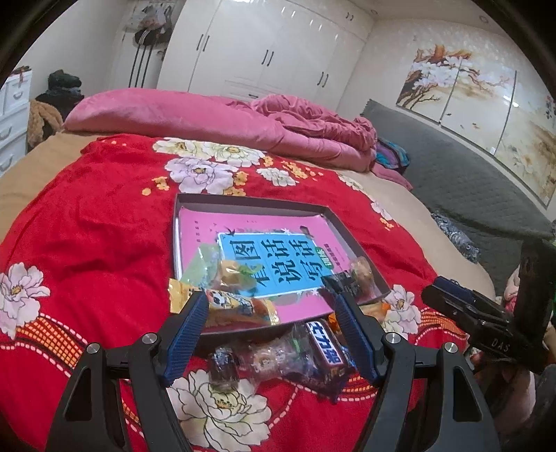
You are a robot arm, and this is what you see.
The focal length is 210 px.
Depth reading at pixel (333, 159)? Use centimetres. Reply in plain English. Around 88 centimeters.
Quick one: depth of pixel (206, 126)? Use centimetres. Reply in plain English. It's roughly 57 centimeters from the lens.
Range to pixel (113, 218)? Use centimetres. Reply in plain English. Estimated at 24 centimeters.
